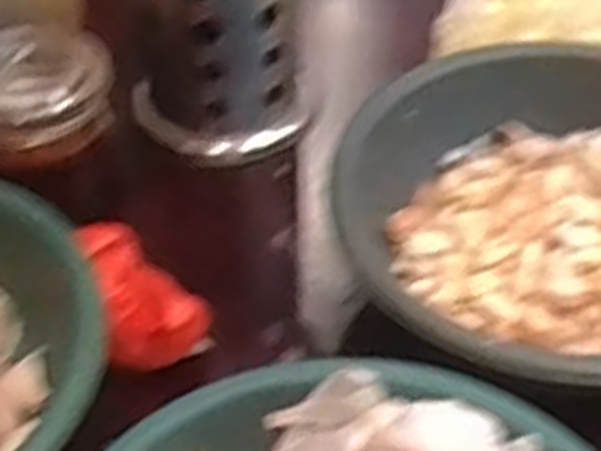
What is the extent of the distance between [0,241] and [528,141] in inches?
11.47

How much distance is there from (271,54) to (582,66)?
17.4 centimetres

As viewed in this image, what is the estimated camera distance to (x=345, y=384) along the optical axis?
431 millimetres

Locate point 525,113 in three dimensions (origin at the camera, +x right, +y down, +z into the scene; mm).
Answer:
(125, -62, 622)

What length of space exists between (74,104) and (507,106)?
0.24 meters

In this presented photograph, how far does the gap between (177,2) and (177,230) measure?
0.13m

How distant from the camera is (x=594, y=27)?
0.67 metres

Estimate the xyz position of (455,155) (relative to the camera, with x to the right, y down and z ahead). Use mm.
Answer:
(87, -39, 622)

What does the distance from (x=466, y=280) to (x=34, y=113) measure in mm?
240

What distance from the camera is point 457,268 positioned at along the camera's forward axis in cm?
56.1

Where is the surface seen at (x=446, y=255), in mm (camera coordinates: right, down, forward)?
(75, 16, 568)

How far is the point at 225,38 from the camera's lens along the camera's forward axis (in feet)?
2.06

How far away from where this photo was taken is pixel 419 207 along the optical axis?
0.60 meters

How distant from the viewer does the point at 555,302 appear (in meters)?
0.54

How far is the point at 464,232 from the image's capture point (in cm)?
57.4

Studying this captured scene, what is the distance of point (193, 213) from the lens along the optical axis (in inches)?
26.29

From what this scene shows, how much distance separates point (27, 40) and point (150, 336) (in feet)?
0.64

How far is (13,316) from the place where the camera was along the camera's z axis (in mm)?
555
